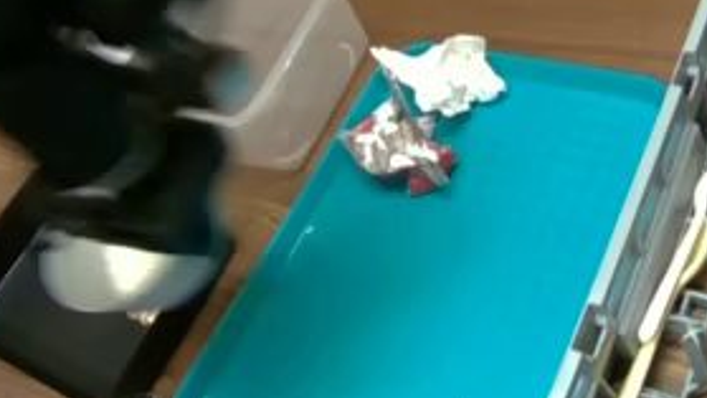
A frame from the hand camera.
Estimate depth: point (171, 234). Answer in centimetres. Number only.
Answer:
43.9
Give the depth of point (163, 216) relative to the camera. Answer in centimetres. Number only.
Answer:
43.5
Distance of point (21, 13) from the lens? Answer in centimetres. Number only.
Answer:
35.1
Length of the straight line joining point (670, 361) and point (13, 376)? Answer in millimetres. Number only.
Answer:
587
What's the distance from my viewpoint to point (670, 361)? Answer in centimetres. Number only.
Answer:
51.4
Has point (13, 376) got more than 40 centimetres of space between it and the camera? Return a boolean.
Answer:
true
